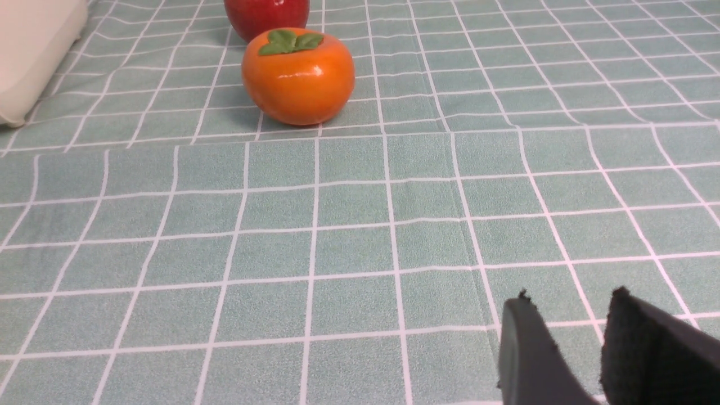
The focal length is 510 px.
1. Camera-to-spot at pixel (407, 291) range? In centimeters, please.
28.3
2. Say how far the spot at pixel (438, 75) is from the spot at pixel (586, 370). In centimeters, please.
29.2
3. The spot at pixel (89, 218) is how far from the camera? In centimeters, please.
33.1
